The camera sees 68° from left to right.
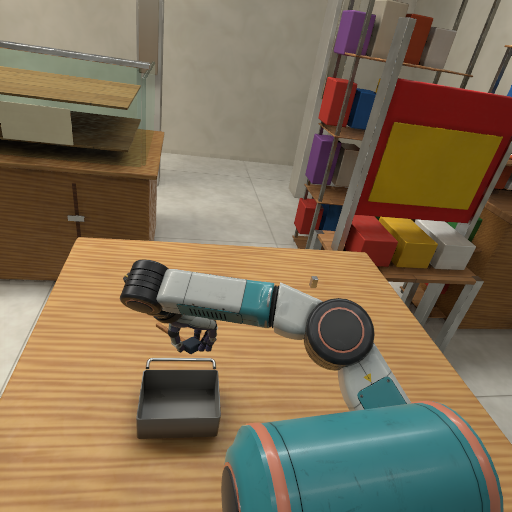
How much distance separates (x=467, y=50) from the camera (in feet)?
13.280

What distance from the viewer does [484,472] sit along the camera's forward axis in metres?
0.327

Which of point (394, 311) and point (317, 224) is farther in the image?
point (317, 224)

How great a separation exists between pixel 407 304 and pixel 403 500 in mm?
3005

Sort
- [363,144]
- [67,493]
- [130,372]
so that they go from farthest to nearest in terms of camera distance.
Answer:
[363,144], [130,372], [67,493]

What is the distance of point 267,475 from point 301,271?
1.426 meters

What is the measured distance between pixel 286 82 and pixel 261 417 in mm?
5111

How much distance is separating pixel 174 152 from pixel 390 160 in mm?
4072

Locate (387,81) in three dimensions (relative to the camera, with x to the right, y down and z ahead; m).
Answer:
(0.648, -0.860, 1.860)

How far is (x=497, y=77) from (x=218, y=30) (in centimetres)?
357.9

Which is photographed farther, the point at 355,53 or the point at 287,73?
the point at 287,73

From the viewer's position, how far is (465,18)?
409.8 centimetres

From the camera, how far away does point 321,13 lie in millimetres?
4870

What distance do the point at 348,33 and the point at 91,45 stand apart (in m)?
3.489

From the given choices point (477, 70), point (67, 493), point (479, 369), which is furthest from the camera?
point (477, 70)

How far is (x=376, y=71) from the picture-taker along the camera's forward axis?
17.589ft

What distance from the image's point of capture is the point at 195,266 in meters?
1.601

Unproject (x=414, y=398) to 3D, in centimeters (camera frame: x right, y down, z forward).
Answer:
(49.2, 44.2, 117.1)

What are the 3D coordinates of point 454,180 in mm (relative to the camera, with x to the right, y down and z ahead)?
(1162, -442, 2209)

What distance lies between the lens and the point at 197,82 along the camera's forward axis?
5.072 m

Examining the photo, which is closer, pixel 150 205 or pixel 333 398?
pixel 333 398

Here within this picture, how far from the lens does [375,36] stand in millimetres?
2741

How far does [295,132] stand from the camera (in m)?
5.645
